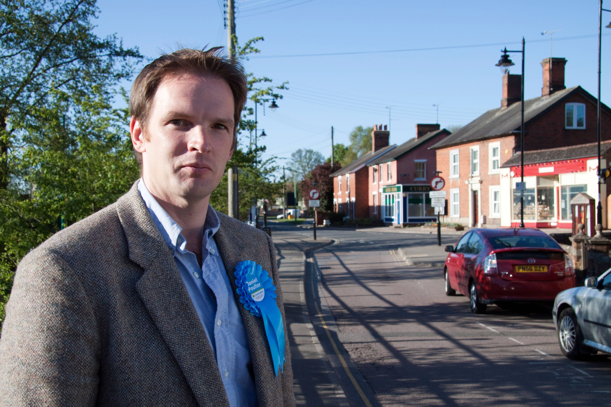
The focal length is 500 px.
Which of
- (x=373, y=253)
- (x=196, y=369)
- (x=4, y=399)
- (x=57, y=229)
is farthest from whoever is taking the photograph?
(x=373, y=253)

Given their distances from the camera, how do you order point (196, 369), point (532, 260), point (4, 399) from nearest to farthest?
point (4, 399), point (196, 369), point (532, 260)

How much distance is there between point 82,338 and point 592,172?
100ft

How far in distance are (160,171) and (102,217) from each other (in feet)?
0.79

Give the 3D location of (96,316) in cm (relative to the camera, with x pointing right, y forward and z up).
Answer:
(-56, 132, -30)

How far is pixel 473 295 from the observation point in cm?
987

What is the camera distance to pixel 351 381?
5.91 metres

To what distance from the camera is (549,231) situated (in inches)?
1094

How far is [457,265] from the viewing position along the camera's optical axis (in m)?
11.2

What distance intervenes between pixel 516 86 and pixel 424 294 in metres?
32.1

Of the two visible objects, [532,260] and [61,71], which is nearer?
[532,260]

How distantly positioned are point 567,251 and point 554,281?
4834 millimetres

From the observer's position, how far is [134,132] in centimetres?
179

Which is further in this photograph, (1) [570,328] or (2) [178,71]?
(1) [570,328]

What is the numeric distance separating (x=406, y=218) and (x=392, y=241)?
18.7 m

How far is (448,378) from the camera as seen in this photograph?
589 centimetres

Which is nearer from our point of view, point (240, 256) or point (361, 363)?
point (240, 256)

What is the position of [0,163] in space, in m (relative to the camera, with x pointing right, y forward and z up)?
(-3.94, 6.42, 0.52)

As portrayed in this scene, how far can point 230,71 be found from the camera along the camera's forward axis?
1.80 meters

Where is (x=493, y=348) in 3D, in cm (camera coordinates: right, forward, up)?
(273, 722, -210)

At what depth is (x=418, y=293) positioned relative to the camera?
484 inches

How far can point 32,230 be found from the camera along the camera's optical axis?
19.5 feet

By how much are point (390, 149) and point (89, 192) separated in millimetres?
53518
